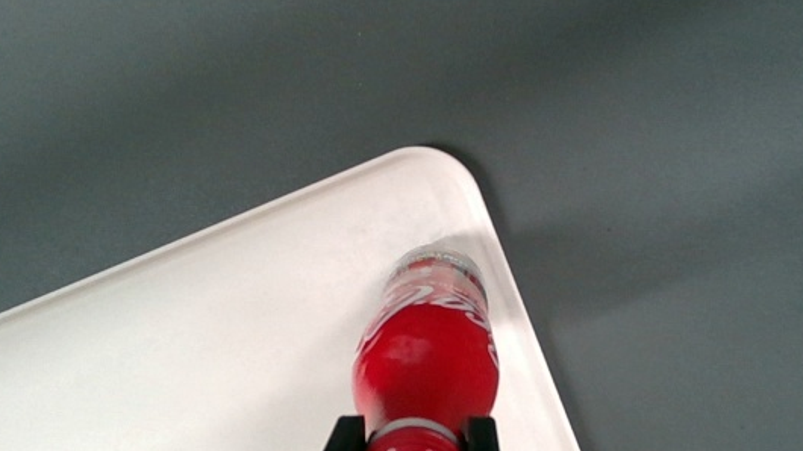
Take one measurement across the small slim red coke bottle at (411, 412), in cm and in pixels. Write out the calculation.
Real span ≈ 4.1 cm
Edge pixels: (358, 412), (490, 412)
Span in pixels = 490 - 358 = 132 px
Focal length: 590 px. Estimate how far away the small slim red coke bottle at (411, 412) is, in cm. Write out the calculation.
Distance from the camera = focal length × real span / span in pixels = 590 × 4.1 / 132 = 18.3 cm
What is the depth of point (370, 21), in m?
0.298
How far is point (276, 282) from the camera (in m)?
0.321
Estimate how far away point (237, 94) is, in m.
0.306
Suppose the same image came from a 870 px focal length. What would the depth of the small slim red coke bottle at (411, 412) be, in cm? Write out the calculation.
Distance from the camera = focal length × real span / span in pixels = 870 × 4.1 / 132 = 27.0 cm
